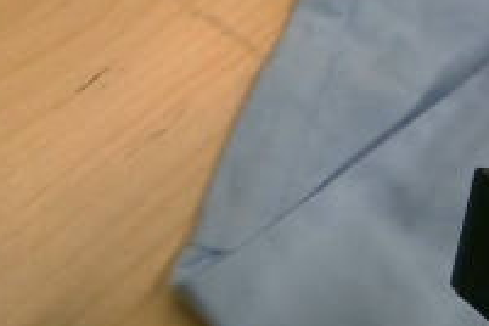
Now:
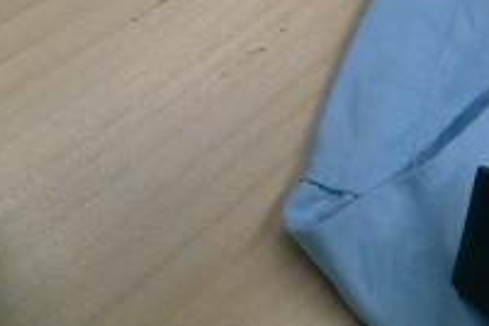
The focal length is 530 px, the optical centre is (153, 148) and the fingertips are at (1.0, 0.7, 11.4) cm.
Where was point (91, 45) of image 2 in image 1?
[18, 131]
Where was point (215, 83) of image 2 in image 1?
[122, 162]
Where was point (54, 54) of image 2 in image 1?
out of view
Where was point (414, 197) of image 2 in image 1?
[276, 252]
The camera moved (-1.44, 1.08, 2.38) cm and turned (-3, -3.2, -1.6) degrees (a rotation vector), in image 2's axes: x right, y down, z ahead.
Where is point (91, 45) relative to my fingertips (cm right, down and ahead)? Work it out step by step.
Same point in image 1: (18, 131)
Lens distortion: small
With the camera's turn undone = (18, 131) rotated by (3, 3.2, 1.6) degrees = (50, 100)
Shift in y = 100 - 45 = 55 px
Pixels from centre = 100 - 148 = -48 px
Depth = (focal length · move down - pixels from centre · move ahead) / shift = (530 · 1.08 - (-48) · 2.38) / 55 = (572.4 - (-114.24)) / 55 = 686.64 / 55 = 12.5 cm
Right of the camera = (x - centre x) · depth / focal length = (91 - 153) · 12.5 / 530 = -1.5 cm
Down from the camera = (y - centre y) · depth / focal length = (45 - 148) · 12.5 / 530 = -2.4 cm
Offset = (right, down, depth) - fingertips = (-1.5, -2.4, 12.5) - (1.0, 0.7, 11.4) = (-2.5, -3.1, 1.1) cm
Between the fingers? no
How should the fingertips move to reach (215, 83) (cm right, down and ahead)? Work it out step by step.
Same point in image 1: (122, 162)
Lens distortion: small
With the camera's turn undone = (122, 162) rotated by (3, 3.2, 1.6) degrees = (152, 134)
Shift in x = 152 - 215 = -63 px
Pixels from centre = 152 - 153 = -1 px
Depth = (focal length · move right - pixels from centre · move ahead) / shift = (530 · (-1.44) - (-1) · 2.38) / (-63) = (-763.2 - (-2.38)) / (-63) = -760.82 / (-63) = 12.1 cm
Right of the camera = (x - centre x) · depth / focal length = (215 - 153) · 12.1 / 530 = 1.4 cm
Down from the camera = (y - centre y) · depth / focal length = (83 - 148) · 12.1 / 530 = -1.5 cm
Offset = (right, down, depth) - fingertips = (1.4, -1.5, 12.1) - (1.0, 0.7, 11.4) = (0.4, -2.2, 0.7) cm
Between the fingers? no
